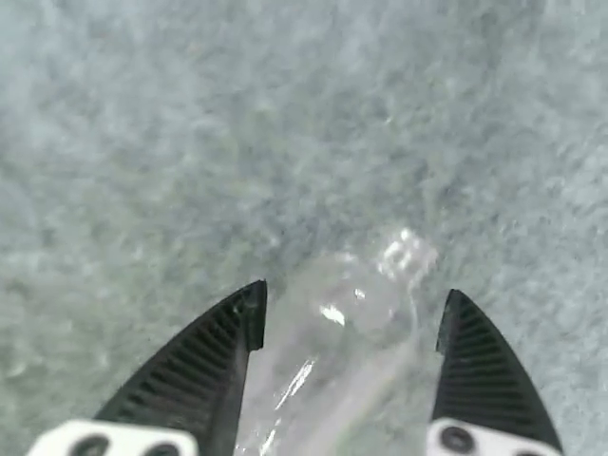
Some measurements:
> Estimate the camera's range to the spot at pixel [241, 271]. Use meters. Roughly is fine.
0.14 m
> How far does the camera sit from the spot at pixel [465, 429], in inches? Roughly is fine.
3 in
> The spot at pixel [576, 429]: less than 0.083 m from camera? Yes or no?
no
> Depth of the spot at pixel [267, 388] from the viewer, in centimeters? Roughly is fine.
16 cm
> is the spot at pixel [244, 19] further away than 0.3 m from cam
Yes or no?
no
